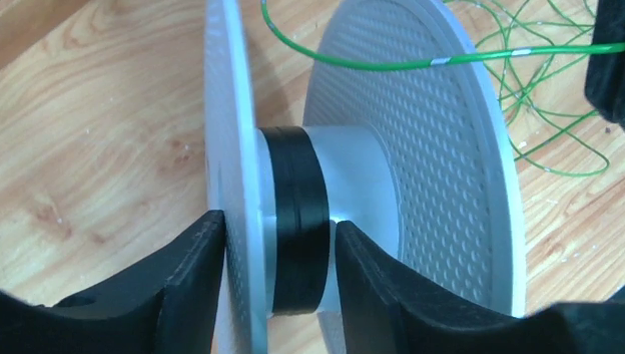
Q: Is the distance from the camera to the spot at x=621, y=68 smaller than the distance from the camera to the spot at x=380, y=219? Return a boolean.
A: true
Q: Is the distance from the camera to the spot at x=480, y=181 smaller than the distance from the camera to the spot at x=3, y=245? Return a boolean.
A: true
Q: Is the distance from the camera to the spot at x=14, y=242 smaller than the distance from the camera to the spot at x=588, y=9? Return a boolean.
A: true
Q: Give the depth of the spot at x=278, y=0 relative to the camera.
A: about 294 millimetres
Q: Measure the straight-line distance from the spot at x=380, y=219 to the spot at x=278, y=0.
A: about 198 millimetres
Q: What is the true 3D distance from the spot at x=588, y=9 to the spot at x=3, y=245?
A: about 448 millimetres
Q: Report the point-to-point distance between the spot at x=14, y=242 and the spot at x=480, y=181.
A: about 272 millimetres
